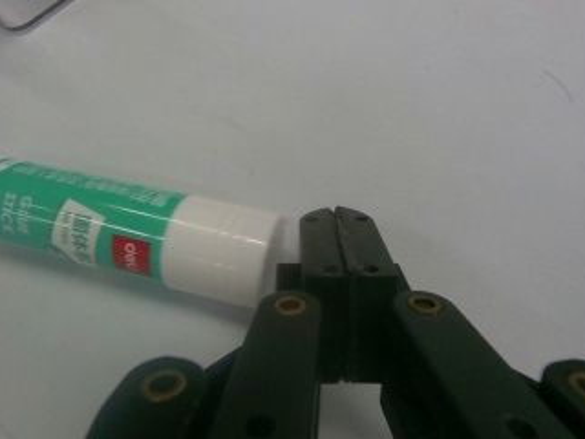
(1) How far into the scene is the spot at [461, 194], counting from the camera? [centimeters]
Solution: 13.0
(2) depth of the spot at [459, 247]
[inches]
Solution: 4.8
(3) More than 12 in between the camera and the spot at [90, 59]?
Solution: No
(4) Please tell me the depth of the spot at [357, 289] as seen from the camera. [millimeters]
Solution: 73
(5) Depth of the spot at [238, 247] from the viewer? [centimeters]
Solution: 9.7
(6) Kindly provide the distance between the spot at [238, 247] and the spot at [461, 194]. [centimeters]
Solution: 7.8
